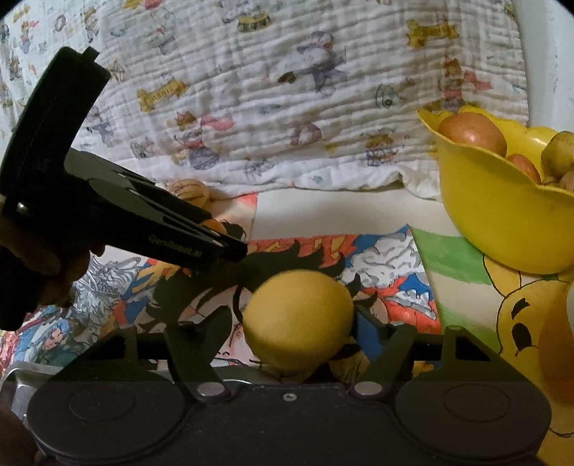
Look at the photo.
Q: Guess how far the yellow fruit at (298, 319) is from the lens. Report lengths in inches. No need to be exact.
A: It's roughly 5 in from the lens.
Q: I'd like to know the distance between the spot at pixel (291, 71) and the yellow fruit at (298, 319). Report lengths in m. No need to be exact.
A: They're about 0.24 m apart.
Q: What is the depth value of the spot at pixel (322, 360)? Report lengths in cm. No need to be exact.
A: 12 cm or so.
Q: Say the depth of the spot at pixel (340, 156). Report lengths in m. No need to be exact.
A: Somewhere near 0.30 m.
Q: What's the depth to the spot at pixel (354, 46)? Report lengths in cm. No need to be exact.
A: Roughly 21 cm from the viewpoint.
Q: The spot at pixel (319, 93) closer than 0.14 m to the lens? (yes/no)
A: No.
